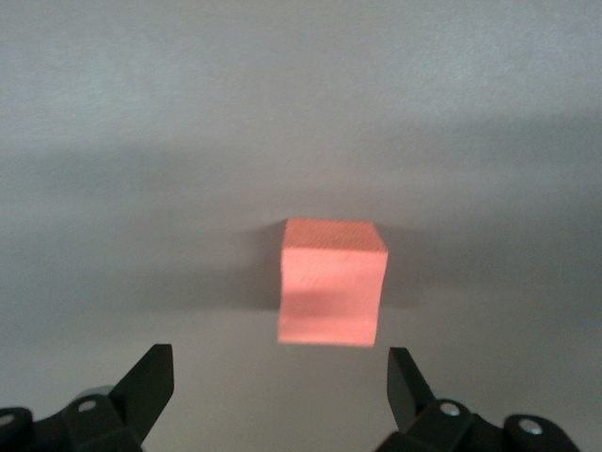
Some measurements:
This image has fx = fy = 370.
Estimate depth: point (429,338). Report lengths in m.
0.284 m
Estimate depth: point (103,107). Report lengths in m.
0.235 m
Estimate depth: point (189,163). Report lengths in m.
0.245 m
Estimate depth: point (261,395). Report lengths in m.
0.303 m
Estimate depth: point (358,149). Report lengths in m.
0.241 m
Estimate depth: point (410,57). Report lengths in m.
0.224 m
